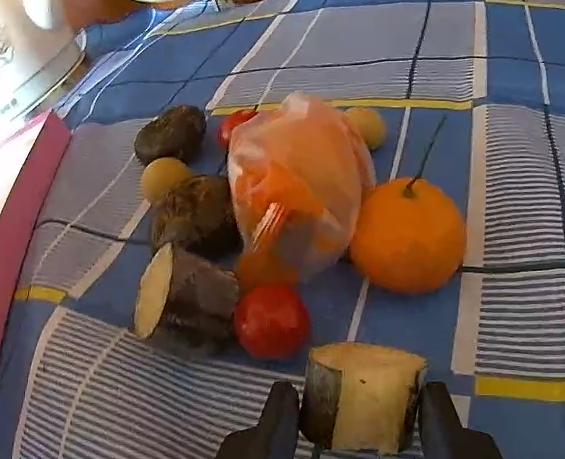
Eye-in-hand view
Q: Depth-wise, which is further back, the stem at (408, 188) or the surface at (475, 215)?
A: the surface at (475, 215)
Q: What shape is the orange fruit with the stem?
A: Round, slightly flattened
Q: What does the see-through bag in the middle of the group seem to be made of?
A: Thin plastic
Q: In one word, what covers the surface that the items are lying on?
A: Cloth
